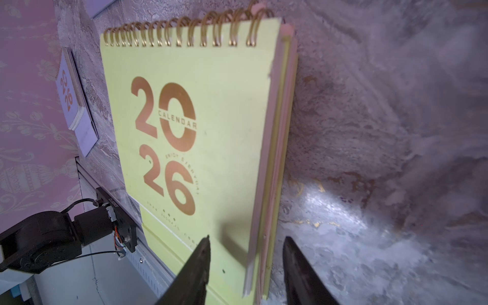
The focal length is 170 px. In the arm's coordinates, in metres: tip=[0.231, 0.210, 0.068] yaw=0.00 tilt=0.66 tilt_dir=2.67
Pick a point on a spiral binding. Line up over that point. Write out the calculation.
Spiral binding: pixel (122, 35)
Spot straight below the gripper: (246, 245)
Gap right in the image ≈ -0.093 m
Gap up in the image ≈ 0.116 m
Image right, in the arm's axes = (cos(yaw), sin(yaw)) = (cos(0.00), sin(0.00)) = (1.000, 0.000)
Image up, in the arm's axes = (-sin(yaw), cos(yaw)) = (0.000, 1.000)
Move = gap right × image right + gap up × image up = -0.093 × (1.000, 0.000) + 0.116 × (0.000, 1.000) = (-0.093, 0.116) m
New position = tip + move = (0.231, 0.210) + (-0.093, 0.116) = (0.138, 0.326) m
Length of the move = √((-0.093)² + 0.116²) = 0.149 m
Already lined up (within 0.02 m)? 0.149 ≥ 0.02, so no
